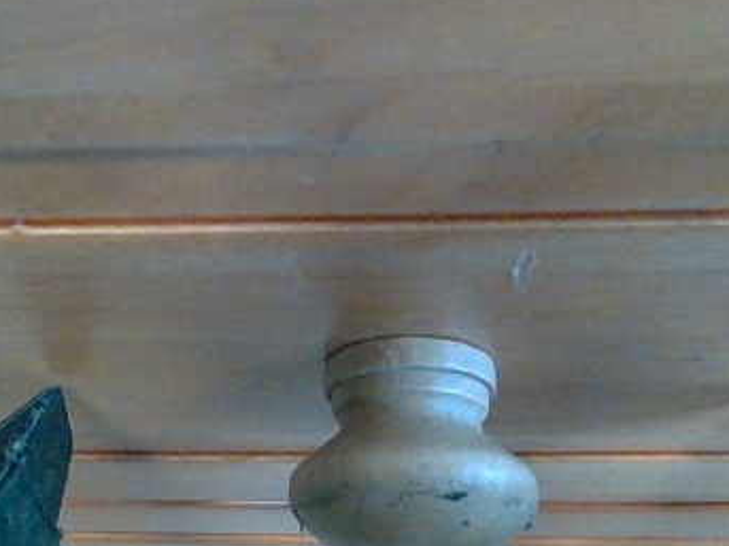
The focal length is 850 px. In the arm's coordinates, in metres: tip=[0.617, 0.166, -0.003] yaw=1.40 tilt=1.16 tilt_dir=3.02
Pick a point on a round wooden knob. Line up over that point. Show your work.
Round wooden knob: at (413, 474)
Where the gripper would land: (400, 408)
Gap right in the picture ≈ 0.001 m
Gap up in the picture ≈ -0.015 m
Picture right, in the arm's axes = (cos(yaw), sin(yaw)) = (cos(1.40), sin(1.40)) = (0.170, 0.985)
Picture up, in the arm's axes = (-sin(yaw), cos(yaw)) = (-0.985, 0.170)
Move = gap right × picture right + gap up × picture up = 0.001 × (0.170, 0.985) + (-0.015) × (-0.985, 0.170) = (0.015, -0.002) m
Goal = tip + move = (0.617, 0.166) + (0.015, -0.002) = (0.632, 0.164) m
Distance to move = √(0.015² + (-0.002)²) = 0.015 m
Already lined up (within 0.02 m)? 0.015 < 0.02, so yes
